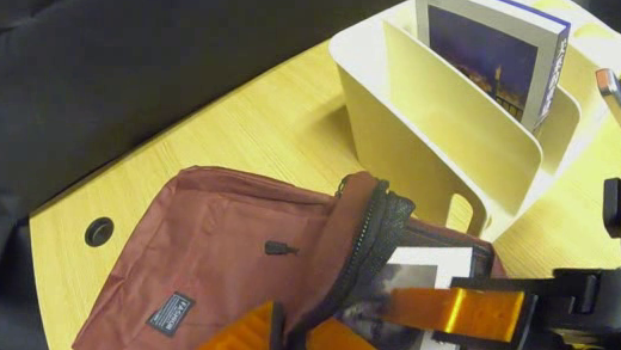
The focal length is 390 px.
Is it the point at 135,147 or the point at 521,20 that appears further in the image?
the point at 135,147

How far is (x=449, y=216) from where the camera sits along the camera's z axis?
1.063 feet

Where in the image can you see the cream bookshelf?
[455,128]

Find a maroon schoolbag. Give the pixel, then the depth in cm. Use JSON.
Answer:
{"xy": [216, 265], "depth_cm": 29.0}

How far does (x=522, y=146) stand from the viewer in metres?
0.275

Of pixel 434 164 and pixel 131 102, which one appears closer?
pixel 434 164

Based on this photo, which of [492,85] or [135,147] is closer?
[492,85]

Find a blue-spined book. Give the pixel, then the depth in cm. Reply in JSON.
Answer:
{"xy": [497, 56], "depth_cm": 27.1}

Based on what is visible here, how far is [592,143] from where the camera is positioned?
375 mm

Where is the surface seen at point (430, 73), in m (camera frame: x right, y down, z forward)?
(0.118, -0.110, 0.347)

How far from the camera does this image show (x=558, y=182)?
37.0 cm

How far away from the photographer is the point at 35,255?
0.461 meters

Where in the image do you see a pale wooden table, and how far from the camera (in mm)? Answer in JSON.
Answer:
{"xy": [239, 133], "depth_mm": 513}

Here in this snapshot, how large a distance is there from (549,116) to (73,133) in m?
0.568

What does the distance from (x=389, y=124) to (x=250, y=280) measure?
183mm

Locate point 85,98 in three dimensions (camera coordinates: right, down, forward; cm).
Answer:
(-29.4, -11.2, 42.8)

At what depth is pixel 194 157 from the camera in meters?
0.504

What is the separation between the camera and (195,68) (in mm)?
497

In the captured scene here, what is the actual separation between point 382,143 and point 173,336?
0.265 metres

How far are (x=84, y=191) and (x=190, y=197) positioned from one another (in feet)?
0.965

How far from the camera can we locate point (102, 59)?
0.400 m
